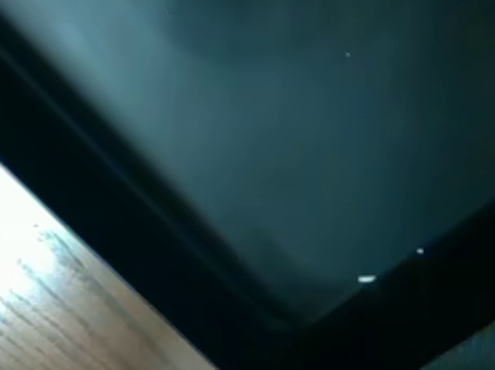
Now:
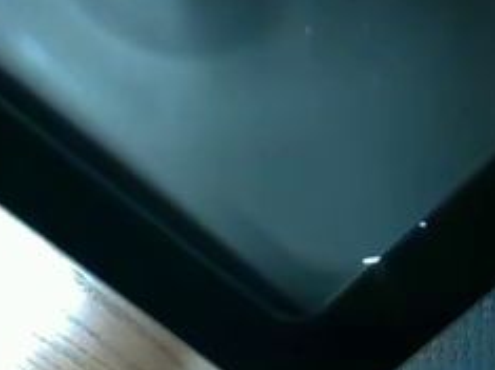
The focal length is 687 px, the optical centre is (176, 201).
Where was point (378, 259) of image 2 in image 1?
[373, 279]
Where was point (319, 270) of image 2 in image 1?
[315, 281]
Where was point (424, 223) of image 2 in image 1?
[422, 250]
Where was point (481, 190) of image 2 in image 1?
[478, 223]
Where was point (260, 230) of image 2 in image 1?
[265, 237]
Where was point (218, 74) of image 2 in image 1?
[250, 82]
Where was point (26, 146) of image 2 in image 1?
[48, 128]
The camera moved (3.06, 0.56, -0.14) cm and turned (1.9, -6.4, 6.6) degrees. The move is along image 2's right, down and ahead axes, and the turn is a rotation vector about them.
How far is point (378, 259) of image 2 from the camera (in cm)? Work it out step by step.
Same point in image 1: (373, 279)
Lens distortion: small
With the camera's turn undone = (373, 279) rotated by (-1.9, 6.4, -6.6) degrees = (469, 277)
Parallax in x = 469 - 378 = 91 px
Pixels from centre = 469 - 176 = 293 px
Depth = (focal length * move right - pixels from centre * move ahead) / parallax = (687 * 3.06 - 293 * (-0.14)) / 91 = (2102.22 - (-41.02)) / 91 = 2143.24 / 91 = 23.6 cm
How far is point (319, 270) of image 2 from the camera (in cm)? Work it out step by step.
Same point in image 1: (315, 281)
Lens distortion: small
With the camera's turn undone = (315, 281) rotated by (-1.9, 6.4, -6.6) degrees = (408, 285)
Parallax in x = 408 - 319 = 89 px
Pixels from centre = 408 - 176 = 232 px
Depth = (focal length * move right - pixels from centre * move ahead) / parallax = (687 * 3.06 - 232 * (-0.14)) / 89 = (2102.22 - (-32.48)) / 89 = 2134.7 / 89 = 24.0 cm
